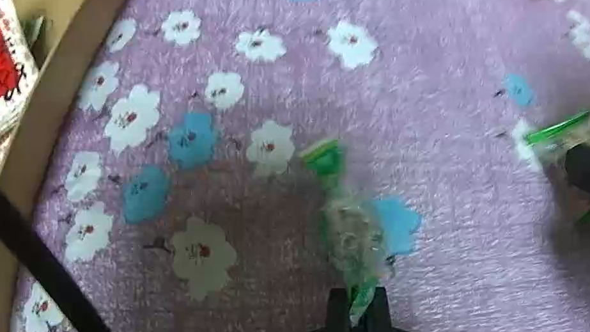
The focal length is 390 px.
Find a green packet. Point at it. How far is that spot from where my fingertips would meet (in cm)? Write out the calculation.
Where the fingertips would meet: at (352, 304), depth ≈ 13.1 cm
Green packet: at (352, 232), depth ≈ 13.0 cm
Forward = object depth − fingertip depth = 13.0 − 13.1 = -0.1 cm
Right of the fingertips ≈ 0.0 cm
Down from the fingertips ≈ -2.5 cm
Straight-line distance = √(forward² + right² + down²) = √((-0.1)² + 0.0² + (-2.5)²) = 2.5 cm
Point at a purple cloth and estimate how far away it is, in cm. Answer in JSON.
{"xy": [178, 206], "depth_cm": 12.7}
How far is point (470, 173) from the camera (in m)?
0.156
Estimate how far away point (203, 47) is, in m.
0.148
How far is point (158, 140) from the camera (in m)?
0.132
